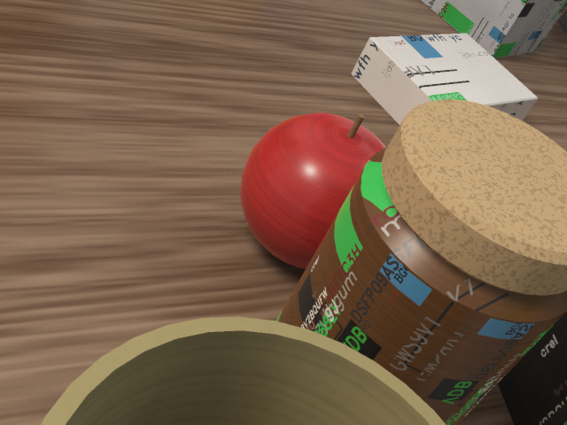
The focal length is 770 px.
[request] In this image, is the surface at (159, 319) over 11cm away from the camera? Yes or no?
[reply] yes
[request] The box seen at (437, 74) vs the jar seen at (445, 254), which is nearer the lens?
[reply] the jar
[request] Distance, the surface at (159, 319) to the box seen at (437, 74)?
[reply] 23.6cm
